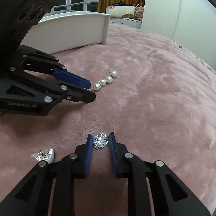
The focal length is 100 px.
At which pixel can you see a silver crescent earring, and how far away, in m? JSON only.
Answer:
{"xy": [46, 155], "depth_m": 0.090}

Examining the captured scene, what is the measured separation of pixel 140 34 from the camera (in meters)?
0.401

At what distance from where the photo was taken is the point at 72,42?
0.216 metres

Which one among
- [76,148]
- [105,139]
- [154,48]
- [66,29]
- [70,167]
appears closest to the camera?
[70,167]

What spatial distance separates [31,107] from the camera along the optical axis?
0.216 feet

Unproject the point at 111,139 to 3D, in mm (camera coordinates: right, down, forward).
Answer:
(4, 32, 102)

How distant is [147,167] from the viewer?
6.9cm

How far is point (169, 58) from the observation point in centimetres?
26.4

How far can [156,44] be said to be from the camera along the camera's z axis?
0.331m

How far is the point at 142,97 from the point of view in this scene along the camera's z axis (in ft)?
0.491

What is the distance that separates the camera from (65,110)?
128 millimetres

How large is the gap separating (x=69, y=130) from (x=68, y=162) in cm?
5.4

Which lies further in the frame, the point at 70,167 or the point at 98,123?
the point at 98,123

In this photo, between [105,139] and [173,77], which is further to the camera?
[173,77]

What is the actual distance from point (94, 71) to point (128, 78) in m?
0.062

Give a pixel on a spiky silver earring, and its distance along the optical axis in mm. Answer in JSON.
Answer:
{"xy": [101, 141], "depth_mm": 107}

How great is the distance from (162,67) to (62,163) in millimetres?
266

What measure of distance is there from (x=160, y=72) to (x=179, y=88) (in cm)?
5.5

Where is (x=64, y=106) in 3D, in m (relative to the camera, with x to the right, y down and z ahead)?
(-0.059, -0.002, 0.131)
